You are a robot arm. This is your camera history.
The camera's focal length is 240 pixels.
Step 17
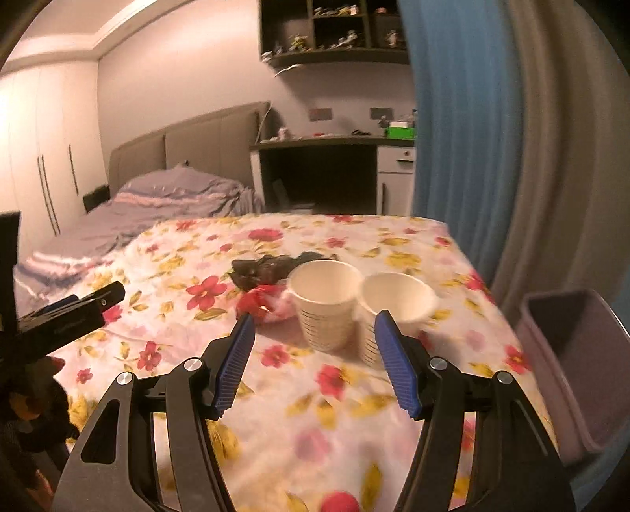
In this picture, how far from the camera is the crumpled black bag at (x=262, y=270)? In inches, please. roughly 11.4 in
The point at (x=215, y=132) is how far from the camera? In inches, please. roughly 58.9 in
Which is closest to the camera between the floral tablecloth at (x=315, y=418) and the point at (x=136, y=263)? the floral tablecloth at (x=315, y=418)
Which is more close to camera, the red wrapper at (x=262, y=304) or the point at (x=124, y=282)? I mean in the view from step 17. the red wrapper at (x=262, y=304)
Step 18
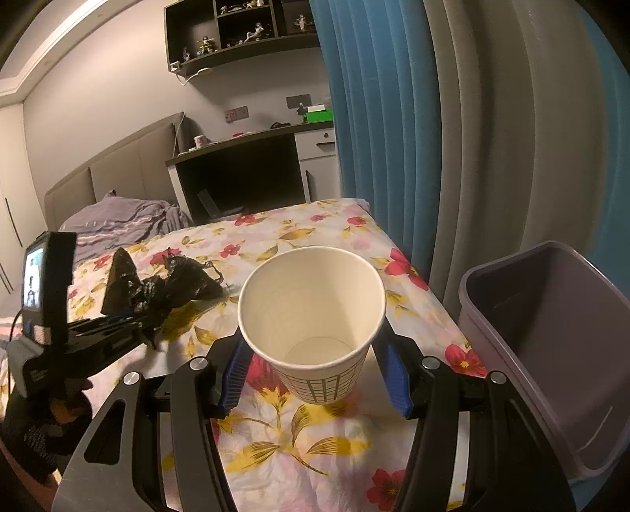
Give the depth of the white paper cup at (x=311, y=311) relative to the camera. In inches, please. roughly 5.5 in
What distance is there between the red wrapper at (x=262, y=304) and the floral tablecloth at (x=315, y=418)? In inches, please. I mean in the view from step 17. roughly 4.9 in
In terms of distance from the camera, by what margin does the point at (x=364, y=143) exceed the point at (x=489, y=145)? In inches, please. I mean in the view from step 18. roughly 20.7 in
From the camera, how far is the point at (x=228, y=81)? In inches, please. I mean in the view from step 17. roughly 57.8 in
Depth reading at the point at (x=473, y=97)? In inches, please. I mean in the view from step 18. roughly 8.5 in
